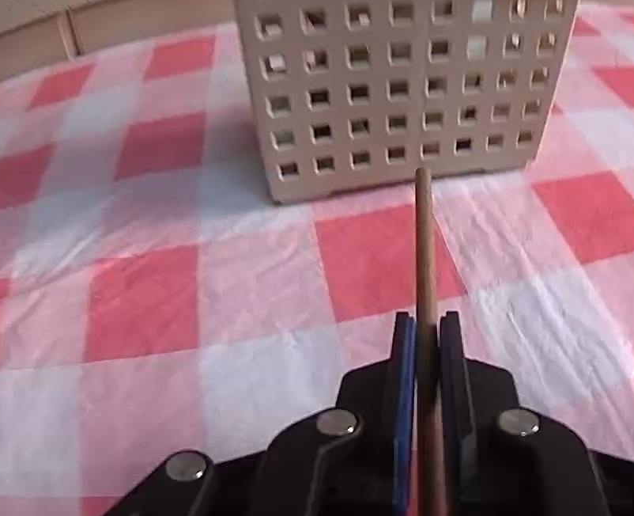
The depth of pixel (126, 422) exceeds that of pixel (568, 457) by 114 mm.
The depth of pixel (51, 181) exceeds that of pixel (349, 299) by 73 mm.
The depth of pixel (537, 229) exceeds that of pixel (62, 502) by 61 mm.
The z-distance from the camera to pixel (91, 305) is 215 mm.
